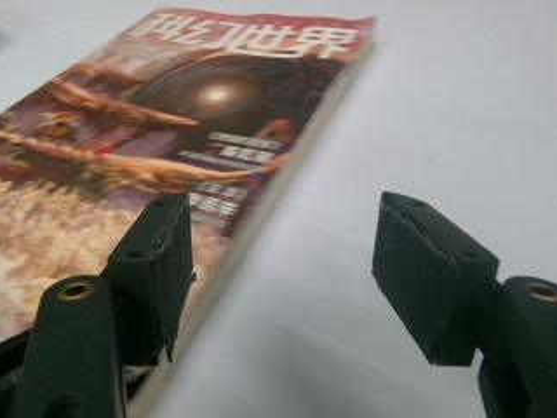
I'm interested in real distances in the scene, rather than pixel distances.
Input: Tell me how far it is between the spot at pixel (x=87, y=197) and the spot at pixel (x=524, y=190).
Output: 19.7 centimeters
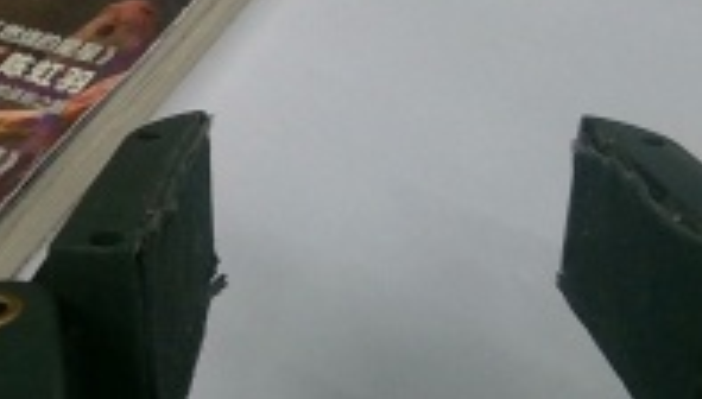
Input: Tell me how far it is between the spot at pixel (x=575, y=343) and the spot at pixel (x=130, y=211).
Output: 9.6 centimeters
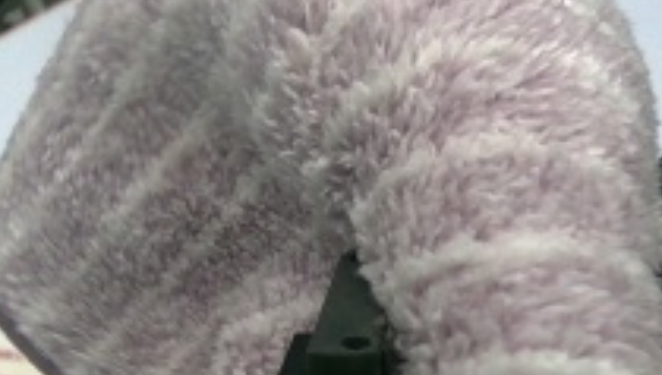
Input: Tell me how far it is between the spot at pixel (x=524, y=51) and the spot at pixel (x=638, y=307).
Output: 3.4 centimeters
